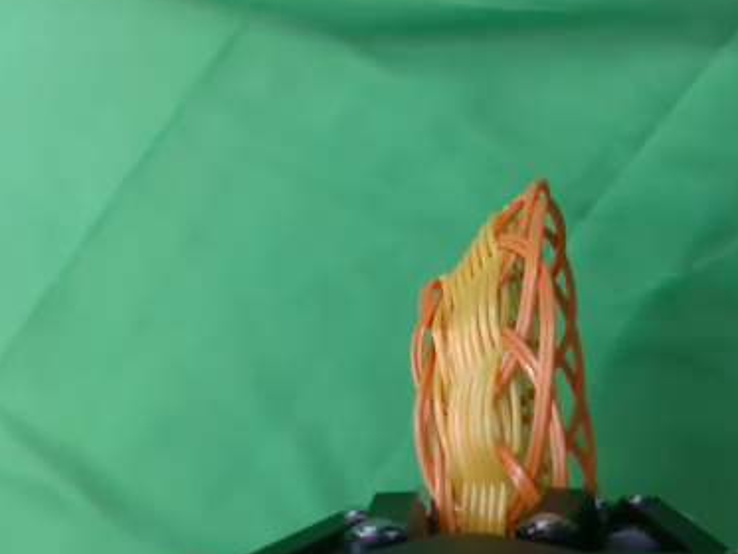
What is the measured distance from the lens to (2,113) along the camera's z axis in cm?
45.8

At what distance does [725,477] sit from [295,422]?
190 millimetres

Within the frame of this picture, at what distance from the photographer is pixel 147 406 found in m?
0.442

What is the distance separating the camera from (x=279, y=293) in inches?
16.42

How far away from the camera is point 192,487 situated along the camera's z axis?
436 mm

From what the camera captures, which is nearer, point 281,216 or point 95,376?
point 281,216

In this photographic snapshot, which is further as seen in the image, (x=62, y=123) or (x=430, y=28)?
(x=62, y=123)

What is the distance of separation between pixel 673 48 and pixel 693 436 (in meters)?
0.161

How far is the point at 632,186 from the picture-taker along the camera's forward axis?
36.3cm

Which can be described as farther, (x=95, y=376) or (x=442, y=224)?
(x=95, y=376)

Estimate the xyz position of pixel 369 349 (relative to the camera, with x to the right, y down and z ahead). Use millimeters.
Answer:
(0, 32, 405)

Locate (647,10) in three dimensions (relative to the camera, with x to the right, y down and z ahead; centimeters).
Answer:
(11.4, -10.9, 35.5)

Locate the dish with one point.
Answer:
(497, 378)

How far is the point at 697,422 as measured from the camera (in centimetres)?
36.0

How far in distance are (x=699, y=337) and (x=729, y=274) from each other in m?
0.029

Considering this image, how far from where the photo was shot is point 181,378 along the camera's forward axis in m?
0.435

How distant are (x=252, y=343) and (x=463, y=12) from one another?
6.98 inches

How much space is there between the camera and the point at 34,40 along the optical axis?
1.477 ft
